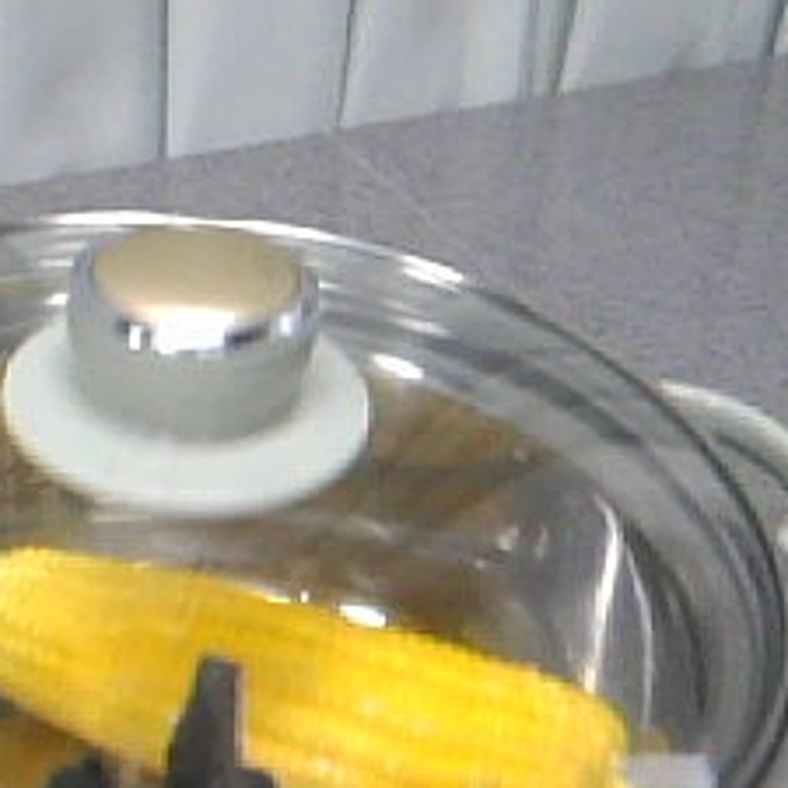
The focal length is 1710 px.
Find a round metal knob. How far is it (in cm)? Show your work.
Pixel: (190, 320)
Edges: (68, 330), (313, 330)
Apparent span = 313 - 68 = 245 px
Real span ≈ 4.4 cm
Distance from the camera = focal length · real span / apparent span = 1710 · 4.4 / 245 = 30.7 cm
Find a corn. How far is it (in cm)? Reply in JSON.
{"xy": [432, 758], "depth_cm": 36.0}
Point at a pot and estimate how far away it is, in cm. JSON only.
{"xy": [355, 432], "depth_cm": 32.0}
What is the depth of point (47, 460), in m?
0.31
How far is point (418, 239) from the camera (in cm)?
75.6
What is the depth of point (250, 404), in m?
0.31
